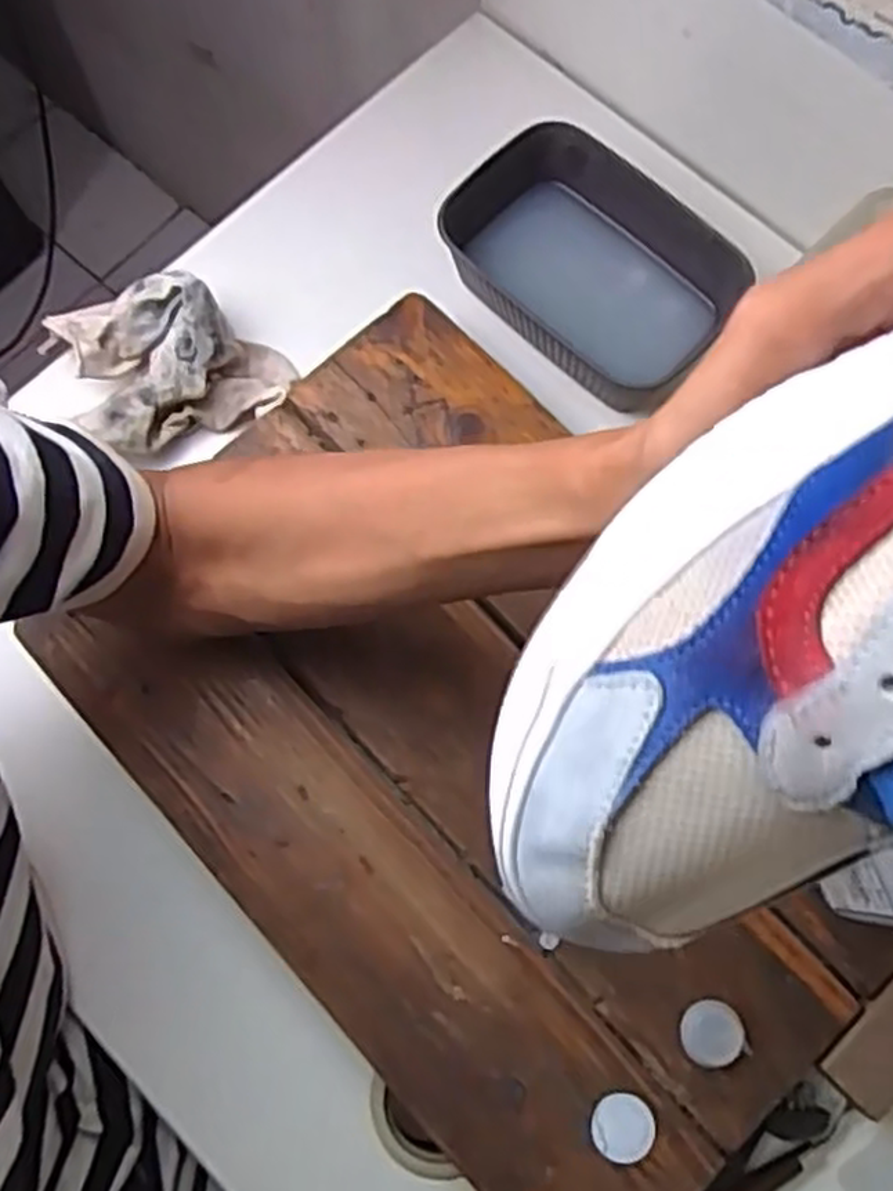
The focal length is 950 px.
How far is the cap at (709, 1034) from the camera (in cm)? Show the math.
Opposite edges: (713, 998), (713, 1070)
Real span ≈ 3.2 cm
Apparent span = 1070 − 998 = 72 px
Depth = focal length × real span ÷ apparent span = 950 × 3.2 ÷ 72 = 42.2 cm
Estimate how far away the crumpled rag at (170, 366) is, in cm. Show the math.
Opposite edges: (86, 431), (277, 350)
Real span ≈ 11.8 cm
Apparent span = √((277 − 86)² + (431 − 350)²) = 207 px
Depth = focal length × real span ÷ apparent span = 950 × 11.8 ÷ 207 = 54.2 cm
